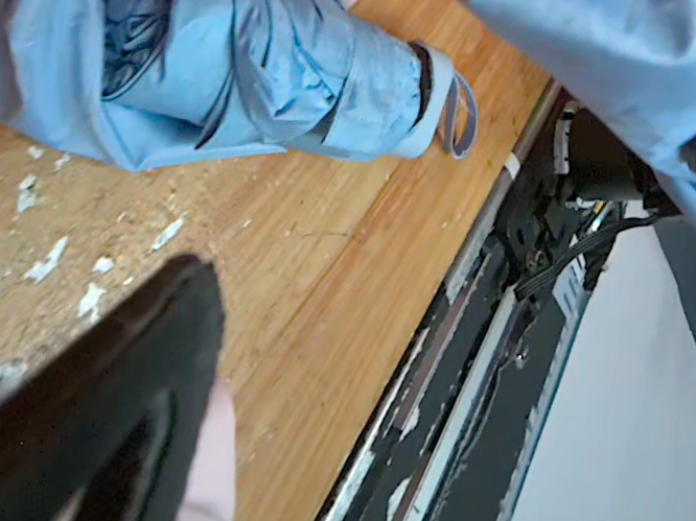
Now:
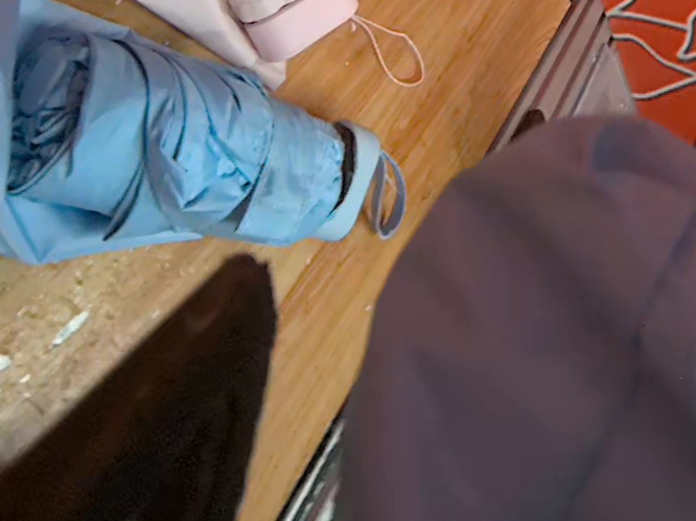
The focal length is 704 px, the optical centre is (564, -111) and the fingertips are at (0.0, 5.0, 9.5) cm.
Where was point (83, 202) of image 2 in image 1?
[174, 110]
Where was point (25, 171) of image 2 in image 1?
[119, 77]
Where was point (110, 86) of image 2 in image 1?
out of view
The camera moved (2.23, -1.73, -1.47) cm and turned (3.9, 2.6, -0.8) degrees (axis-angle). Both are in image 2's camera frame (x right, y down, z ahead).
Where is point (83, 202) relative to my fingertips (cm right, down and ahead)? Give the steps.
Same point in image 1: (174, 110)
Lens distortion: small, but non-square pixels can throw off triangulation
Estimated depth ~ 24.7 cm
Right of the camera ~ -16.9 cm
Down from the camera ~ 10.3 cm
Offset = (right, down, depth) - fingertips = (-16.9, 10.3, 24.7) - (0.0, 5.0, 9.5) = (-16.9, 5.3, 15.2) cm
Between the fingers? no
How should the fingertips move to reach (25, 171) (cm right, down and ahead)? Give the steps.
Same point in image 1: (119, 77)
Lens distortion: small, but non-square pixels can throw off triangulation
Estimated depth ~ 23.3 cm
Right of the camera ~ -17.9 cm
Down from the camera ~ 8.8 cm
Offset = (right, down, depth) - fingertips = (-17.9, 8.8, 23.3) - (0.0, 5.0, 9.5) = (-17.9, 3.8, 13.8) cm
Between the fingers? no
